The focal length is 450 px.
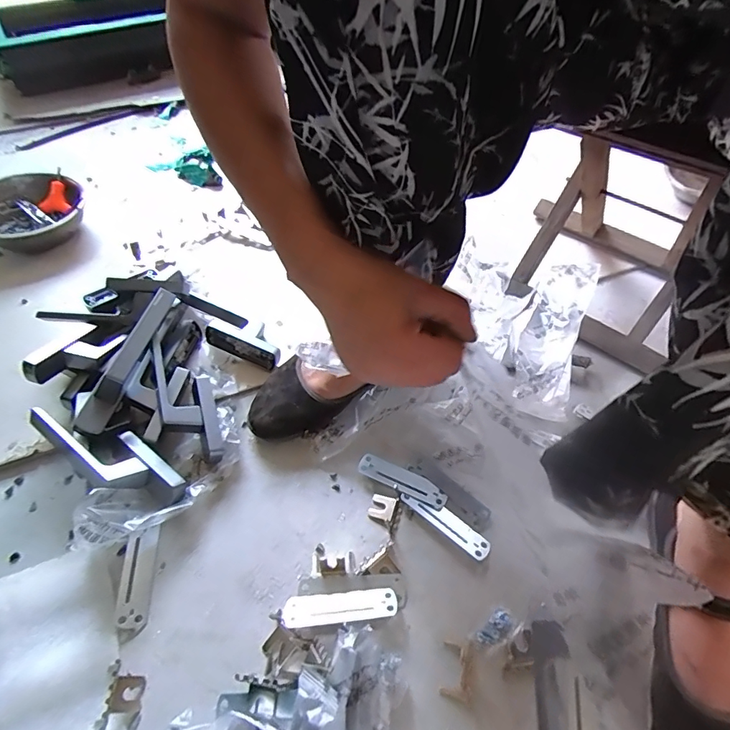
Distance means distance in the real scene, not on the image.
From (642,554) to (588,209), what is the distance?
528mm

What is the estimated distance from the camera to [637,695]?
244 mm

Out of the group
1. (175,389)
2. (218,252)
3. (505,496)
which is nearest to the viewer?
(505,496)

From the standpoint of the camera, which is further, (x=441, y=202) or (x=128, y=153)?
(x=128, y=153)

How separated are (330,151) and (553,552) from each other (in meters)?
0.279

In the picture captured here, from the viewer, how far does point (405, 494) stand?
1.523 feet

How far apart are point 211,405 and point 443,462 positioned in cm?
26.8

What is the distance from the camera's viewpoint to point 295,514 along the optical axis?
459mm

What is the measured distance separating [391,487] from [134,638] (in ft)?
0.878

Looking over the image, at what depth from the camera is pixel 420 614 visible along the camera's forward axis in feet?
1.312

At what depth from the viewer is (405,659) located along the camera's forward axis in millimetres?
377

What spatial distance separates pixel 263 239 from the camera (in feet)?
2.443

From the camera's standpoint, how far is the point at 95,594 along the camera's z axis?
40.8 cm

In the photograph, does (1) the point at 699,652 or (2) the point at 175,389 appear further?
(2) the point at 175,389

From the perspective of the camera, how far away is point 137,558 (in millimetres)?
424

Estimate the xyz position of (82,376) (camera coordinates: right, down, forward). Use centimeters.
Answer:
(-33.5, 1.4, 52.1)

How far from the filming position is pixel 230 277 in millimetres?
702

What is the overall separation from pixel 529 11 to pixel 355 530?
418 mm

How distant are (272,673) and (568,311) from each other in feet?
1.618

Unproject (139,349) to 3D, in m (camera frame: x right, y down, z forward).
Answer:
(-0.256, -0.017, 0.499)

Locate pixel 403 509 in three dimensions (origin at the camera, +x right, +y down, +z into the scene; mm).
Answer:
(39, 148, 460)

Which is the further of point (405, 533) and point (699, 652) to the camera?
point (405, 533)

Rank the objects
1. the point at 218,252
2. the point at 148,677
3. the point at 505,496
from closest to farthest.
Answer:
the point at 148,677 → the point at 505,496 → the point at 218,252
